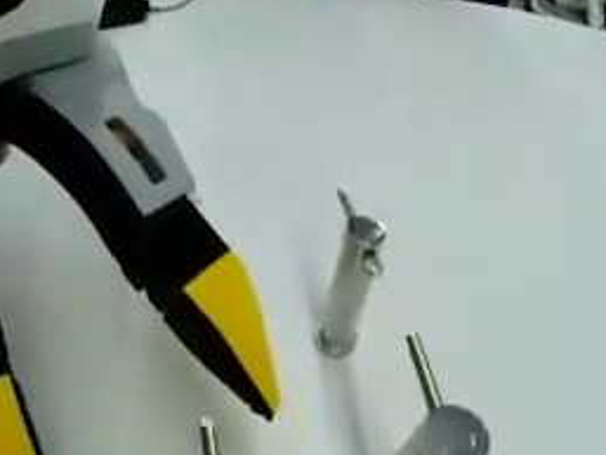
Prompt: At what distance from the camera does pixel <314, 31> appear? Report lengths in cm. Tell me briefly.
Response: Around 44.3cm.

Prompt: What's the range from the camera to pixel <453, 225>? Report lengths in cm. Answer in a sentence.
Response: It's 26.6cm away.

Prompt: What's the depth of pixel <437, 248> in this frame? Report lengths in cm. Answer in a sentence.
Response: I'd say 25.0cm.

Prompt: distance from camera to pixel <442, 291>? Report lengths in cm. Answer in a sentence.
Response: I'd estimate 23.0cm.

